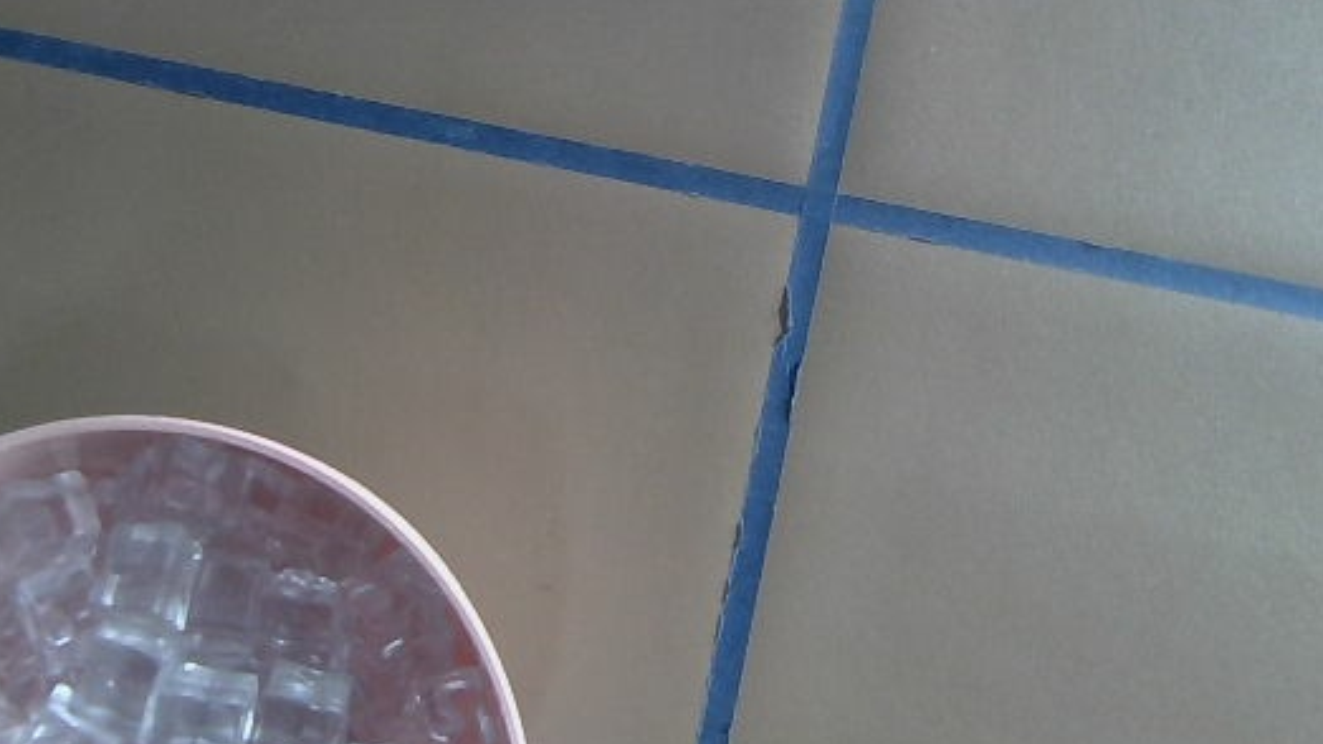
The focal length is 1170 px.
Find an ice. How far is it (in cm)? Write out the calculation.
Location: (198, 722)
Endpoints: (150, 704), (252, 725)
Apparent size = sqrt((252 - 150)^2 + (725 - 704)^2) = 104 px
Physical size ≈ 2.8 cm
Depth = focal length * physical size / apparent size = 1170 * 2.8 / 104 = 31.5 cm
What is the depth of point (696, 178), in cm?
39.0
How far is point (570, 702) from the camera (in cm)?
37.9
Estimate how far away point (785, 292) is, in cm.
38.7
